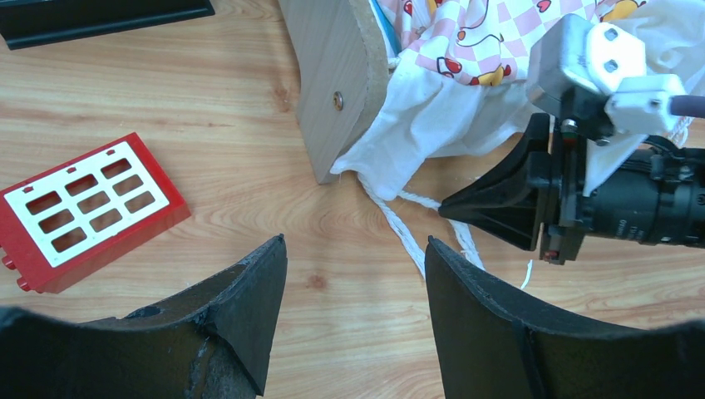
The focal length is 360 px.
The Euclidean distance from the gripper fingertips to the white grid at (52, 183) is twenty-one centimetres.
Ignoring sideways offset, the red block at (91, 208) is ahead of the fingertips along the approach axis by six centimetres.
In the left-right direction, the red block at (91, 208) is displaced from the claw by seventeen centimetres to the left.
